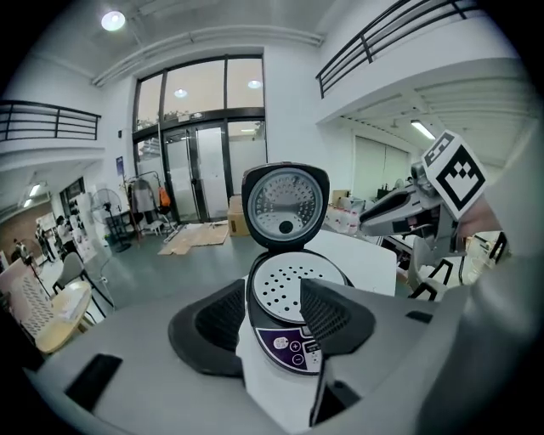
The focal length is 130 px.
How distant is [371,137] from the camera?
2905mm

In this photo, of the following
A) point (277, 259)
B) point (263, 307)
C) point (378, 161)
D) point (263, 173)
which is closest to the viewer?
point (263, 307)

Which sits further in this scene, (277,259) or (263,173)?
(277,259)

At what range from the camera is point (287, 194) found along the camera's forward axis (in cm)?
37.2

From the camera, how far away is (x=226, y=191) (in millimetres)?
2979

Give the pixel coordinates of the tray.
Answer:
(284, 273)

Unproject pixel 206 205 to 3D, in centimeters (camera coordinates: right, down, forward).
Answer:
(-167.2, -29.5, 297.6)

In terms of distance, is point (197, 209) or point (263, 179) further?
point (197, 209)

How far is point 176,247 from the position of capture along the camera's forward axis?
6.673ft

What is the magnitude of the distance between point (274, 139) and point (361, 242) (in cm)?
270.5

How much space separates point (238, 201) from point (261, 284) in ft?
8.339

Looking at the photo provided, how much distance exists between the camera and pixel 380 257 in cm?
59.1

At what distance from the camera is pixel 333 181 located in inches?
124.02

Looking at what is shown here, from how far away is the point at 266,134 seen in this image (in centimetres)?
262.4

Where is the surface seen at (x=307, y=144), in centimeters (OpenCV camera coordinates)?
(79.8, -172.4, 273.5)

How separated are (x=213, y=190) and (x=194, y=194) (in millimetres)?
497

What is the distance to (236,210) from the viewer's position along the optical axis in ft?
8.290

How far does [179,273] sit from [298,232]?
6.210 ft
